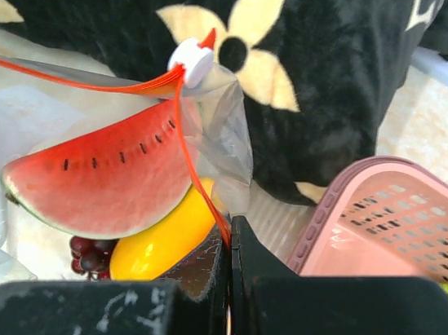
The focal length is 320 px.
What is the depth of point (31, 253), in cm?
37.0
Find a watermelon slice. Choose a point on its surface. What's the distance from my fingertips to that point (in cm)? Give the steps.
Where the fingertips would meet: at (232, 218), depth ≈ 14.9 cm
Watermelon slice: at (108, 182), depth ≈ 21.3 cm
Ahead = object depth − fingertip depth = 21.3 − 14.9 = 6.4 cm
Right of the fingertips ≈ -8.4 cm
Down from the fingertips ≈ -1.5 cm
Straight-line distance = √(ahead² + right² + down²) = √(6.4² + (-8.4)² + (-1.5)²) = 10.7 cm
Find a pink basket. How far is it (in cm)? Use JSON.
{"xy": [386, 218], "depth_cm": 35.2}
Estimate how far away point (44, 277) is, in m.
0.365
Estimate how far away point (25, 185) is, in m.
0.178
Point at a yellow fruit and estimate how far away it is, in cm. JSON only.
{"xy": [144, 255], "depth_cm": 25.9}
